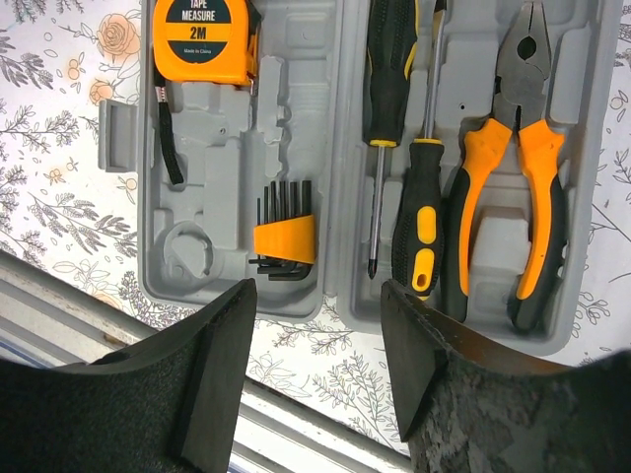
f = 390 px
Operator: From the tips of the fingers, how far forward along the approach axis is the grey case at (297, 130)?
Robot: Approx. 11.6 cm.
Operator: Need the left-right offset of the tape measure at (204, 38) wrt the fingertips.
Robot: Around 6.4 cm to the left.
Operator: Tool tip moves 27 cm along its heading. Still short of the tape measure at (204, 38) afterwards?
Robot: no
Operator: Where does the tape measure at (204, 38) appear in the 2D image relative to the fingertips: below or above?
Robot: In the 2D image, the tape measure at (204, 38) is above the fingertips.
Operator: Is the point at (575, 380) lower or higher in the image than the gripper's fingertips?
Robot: The point at (575, 380) is lower in the image.
